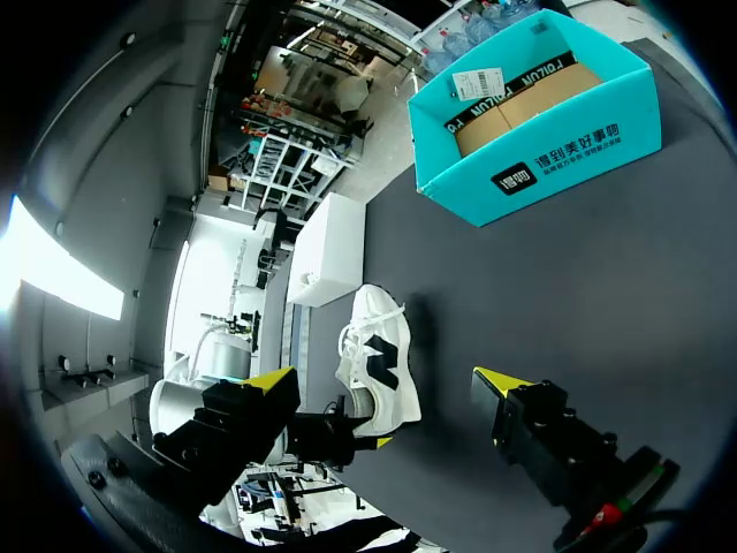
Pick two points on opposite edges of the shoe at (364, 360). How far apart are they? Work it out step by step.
Physical size ≈ 12.5 cm
Opposite edges: (338, 364), (408, 355)
Size in pixels = √((408 - 338)² + (364 - 355)²) = 71 px
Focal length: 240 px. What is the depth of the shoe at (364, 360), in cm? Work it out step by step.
Distance = focal length × physical size / size in pixels = 240 × 12.5 / 71 = 42.3 cm
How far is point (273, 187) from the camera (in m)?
3.684
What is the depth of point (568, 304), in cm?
26.6
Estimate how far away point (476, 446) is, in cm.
32.5
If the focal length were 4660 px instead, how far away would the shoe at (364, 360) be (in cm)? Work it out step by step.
Distance = focal length × physical size / size in pixels = 4660 × 12.5 / 71 = 820.4 cm
